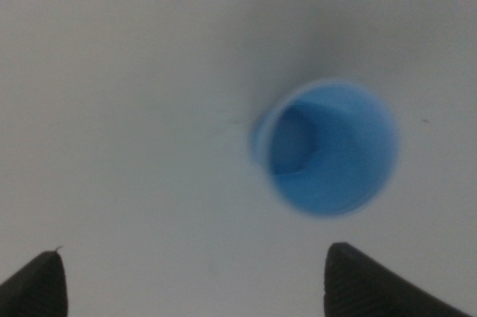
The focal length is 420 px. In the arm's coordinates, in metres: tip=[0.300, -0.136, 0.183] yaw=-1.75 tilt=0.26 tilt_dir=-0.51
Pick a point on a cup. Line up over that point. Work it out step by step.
Cup: at (328, 146)
Spot straight below the gripper: (169, 181)
Error right in the image ≈ 0.100 m
Error up in the image ≈ 0.019 m
Image right, in the arm's axes = (cos(yaw), sin(yaw)) = (cos(-1.75), sin(-1.75)) = (-0.178, -0.984)
Image up, in the arm's axes = (-sin(yaw), cos(yaw)) = (0.984, -0.178)
Move = error right × image right + error up × image up = 0.100 × (-0.178, -0.984) + 0.019 × (0.984, -0.178) = (0.001, -0.102) m
New position = tip + move = (0.300, -0.136) + (0.001, -0.102) = (0.301, -0.238) m
Distance to move = √(0.001² + (-0.102)²) = 0.102 m
Already lined up (within 0.02 m)? 0.102 ≥ 0.02, so no
